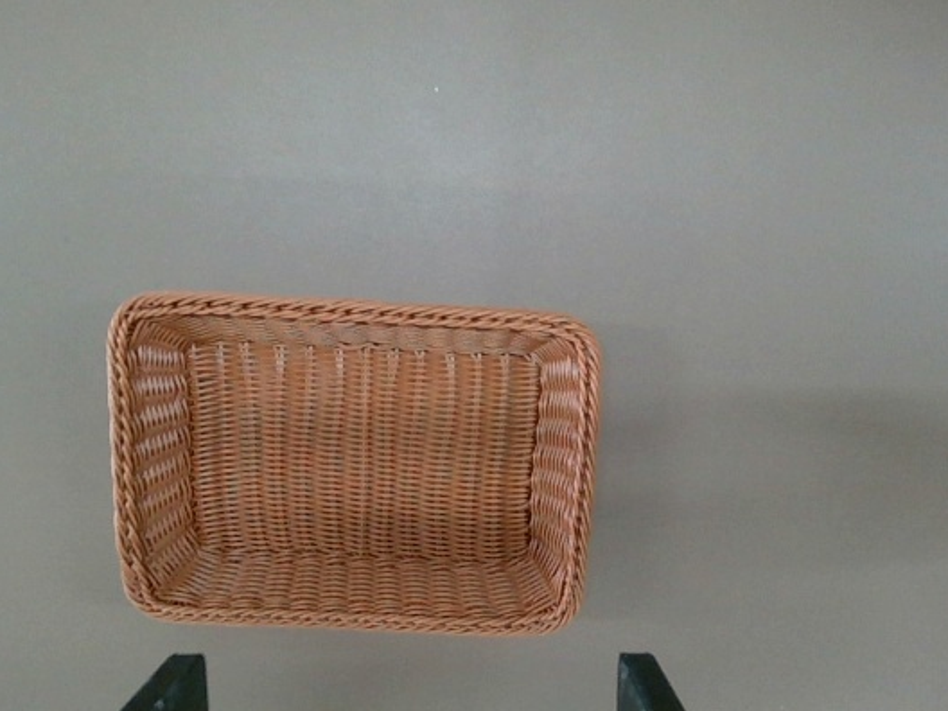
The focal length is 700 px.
Input: How far is the brown basket near (149,505) beyond where the jaws currently end, along the gripper axis?
A) 34.2cm
B) 50.1cm
C) 73.4cm
Output: A) 34.2cm
Input: Relative to the gripper, how far over to the left or right is the brown basket near (149,505)?
A) 21.7cm left
B) 21.7cm right
Output: A) 21.7cm left
